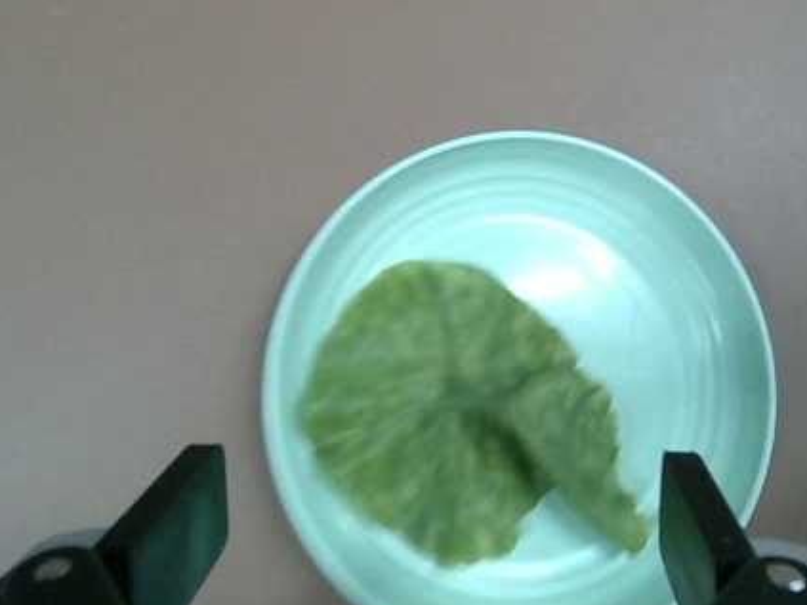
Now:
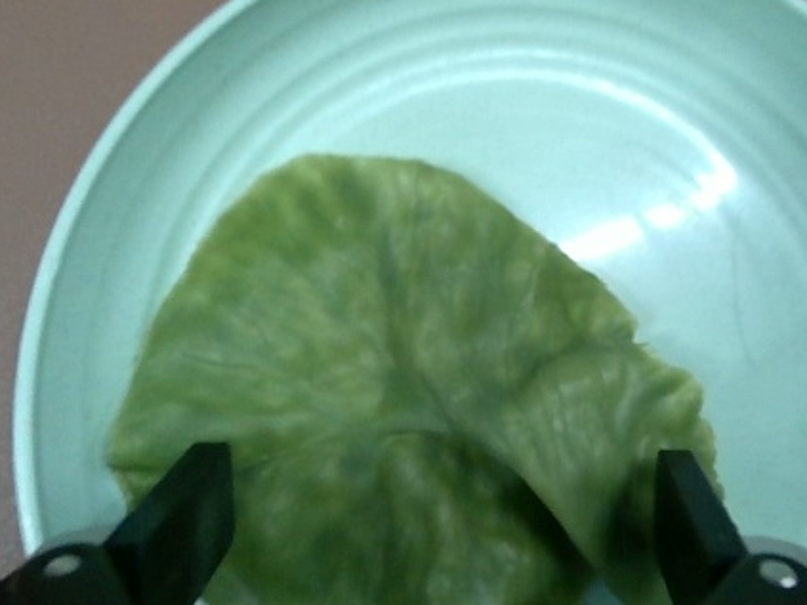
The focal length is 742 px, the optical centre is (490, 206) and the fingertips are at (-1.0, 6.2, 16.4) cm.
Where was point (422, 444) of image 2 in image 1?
[462, 416]
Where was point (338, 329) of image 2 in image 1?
[418, 353]
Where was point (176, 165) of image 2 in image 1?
[335, 261]
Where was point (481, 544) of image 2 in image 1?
[489, 470]
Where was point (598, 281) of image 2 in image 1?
[558, 334]
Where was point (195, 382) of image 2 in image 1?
[342, 377]
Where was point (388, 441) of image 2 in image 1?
[444, 414]
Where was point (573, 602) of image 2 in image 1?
[535, 502]
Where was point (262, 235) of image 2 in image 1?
[378, 301]
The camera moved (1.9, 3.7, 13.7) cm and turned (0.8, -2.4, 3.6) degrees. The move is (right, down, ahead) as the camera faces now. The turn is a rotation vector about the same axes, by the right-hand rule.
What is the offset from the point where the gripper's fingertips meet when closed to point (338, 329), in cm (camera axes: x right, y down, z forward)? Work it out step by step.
Same point in image 1: (418, 353)
Lens distortion: small
Corrected for the turn = (418, 353) rotated by (-0.8, 2.4, -3.6) degrees = (459, 367)
Shift in x = 459 - 338 = 121 px
Pixels from centre = 459 - 490 = -31 px
Depth = (focal length * move right - pixels from centre * move ahead) / shift = (742 * 1.9 - (-31) * 13.7) / 121 = (1409.8 - (-424.7)) / 121 = 1834.5 / 121 = 15.2 cm
Right of the camera = (x - centre x) * depth / focal length = (338 - 490) * 15.2 / 742 = -3.1 cm
Down from the camera = (y - centre y) * depth / focal length = (329 - 206) * 15.2 / 742 = 2.5 cm
From the fingertips = (right, down, depth) - fingertips = (-3.1, 2.5, 15.2) - (-1.0, 6.2, 16.4) = (-2.1, -3.7, -1.2) cm
Would the fingertips close on that exact spot? no
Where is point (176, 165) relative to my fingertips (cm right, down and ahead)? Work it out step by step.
Same point in image 1: (335, 261)
Lens distortion: small
Corrected for the turn = (335, 261) rotated by (-0.8, 2.4, -3.6) degrees = (371, 280)
Shift in x = 371 - 176 = 195 px
Pixels from centre = 371 - 490 = -119 px
Depth = (focal length * move right - pixels from centre * move ahead) / shift = (742 * 1.9 - (-119) * 13.7) / 195 = (1409.8 - (-1630.3)) / 195 = 3040.1 / 195 = 15.6 cm
Right of the camera = (x - centre x) * depth / focal length = (176 - 490) * 15.6 / 742 = -6.6 cm
Down from the camera = (y - centre y) * depth / focal length = (165 - 206) * 15.6 / 742 = -0.9 cm
From the fingertips = (right, down, depth) - fingertips = (-6.6, -0.9, 15.6) - (-1.0, 6.2, 16.4) = (-5.6, -7.1, -0.8) cm
Would the fingertips close on that exact spot? no
